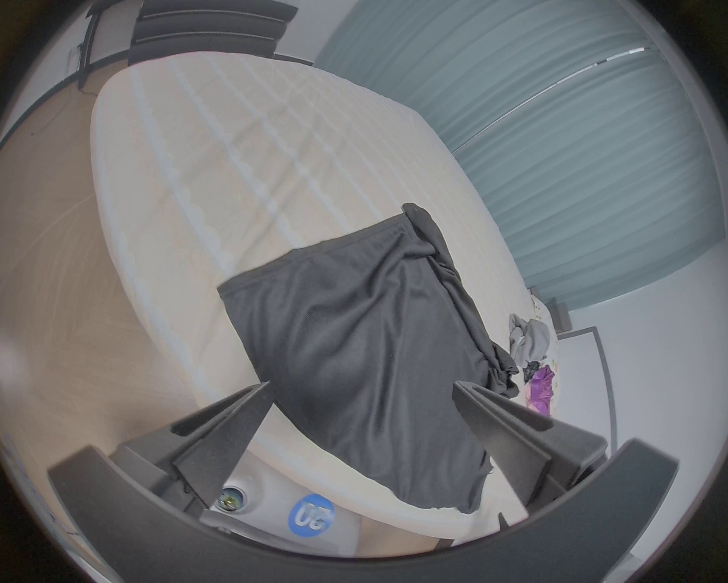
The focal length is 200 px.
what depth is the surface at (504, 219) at approximately 1.252 m
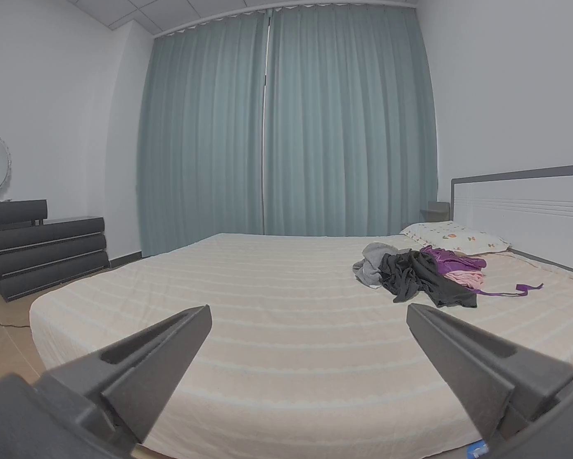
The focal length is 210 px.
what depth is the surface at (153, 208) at approximately 2.310 m
